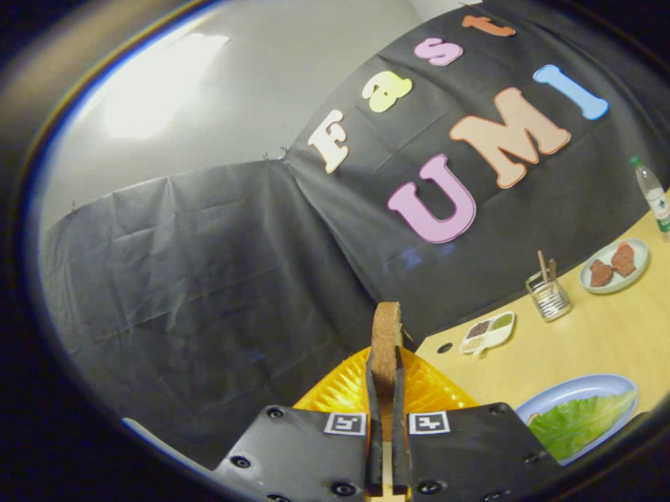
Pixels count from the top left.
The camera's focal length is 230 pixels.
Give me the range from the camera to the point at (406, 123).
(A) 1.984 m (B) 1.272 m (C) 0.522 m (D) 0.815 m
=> D
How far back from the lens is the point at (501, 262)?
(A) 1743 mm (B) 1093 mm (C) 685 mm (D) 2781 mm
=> C
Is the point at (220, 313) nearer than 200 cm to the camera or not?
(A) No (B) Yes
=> B
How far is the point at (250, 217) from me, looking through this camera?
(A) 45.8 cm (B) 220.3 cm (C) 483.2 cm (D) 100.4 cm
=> D
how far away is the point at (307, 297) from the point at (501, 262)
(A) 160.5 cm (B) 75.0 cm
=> B
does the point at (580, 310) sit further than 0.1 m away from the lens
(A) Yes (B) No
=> A
